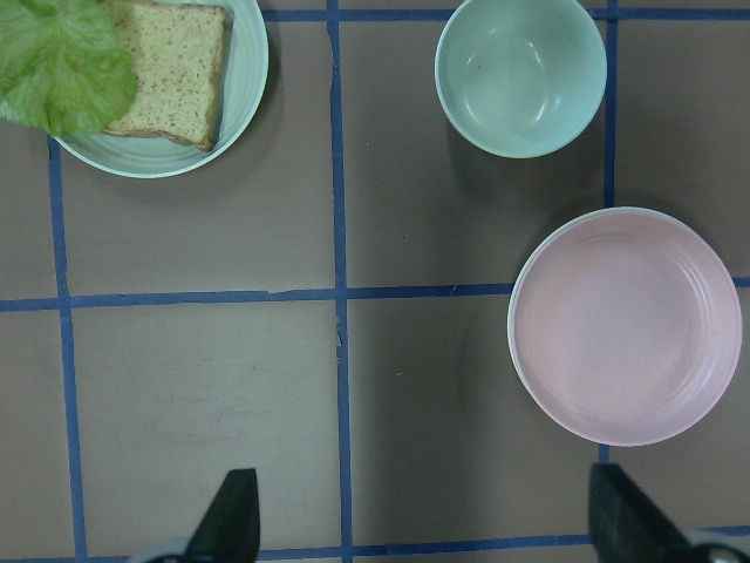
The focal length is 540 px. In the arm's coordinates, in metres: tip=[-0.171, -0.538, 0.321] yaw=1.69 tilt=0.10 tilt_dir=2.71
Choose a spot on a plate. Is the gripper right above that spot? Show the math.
Plate: pixel (626, 317)
Going straight down, the gripper lands at: (377, 336)
Offset right in the image ≈ 0.227 m
Offset up in the image ≈ 0.012 m
Image right, in the arm's axes = (cos(yaw), sin(yaw)) = (cos(1.69), sin(1.69)) = (-0.119, 0.993)
Image up, in the arm's axes = (-sin(yaw), cos(yaw)) = (-0.993, -0.119)
Move = offset right × image right + offset up × image up = 0.227 × (-0.119, 0.993) + 0.012 × (-0.993, -0.119) = (-0.039, 0.224) m
Target = tip + move = (-0.171, -0.538) + (-0.039, 0.224) = (-0.210, -0.314) m
Length of the move = √((-0.039)² + 0.224²) = 0.227 m
Lined up (within 0.02 m)? 0.227 ≥ 0.02, so no
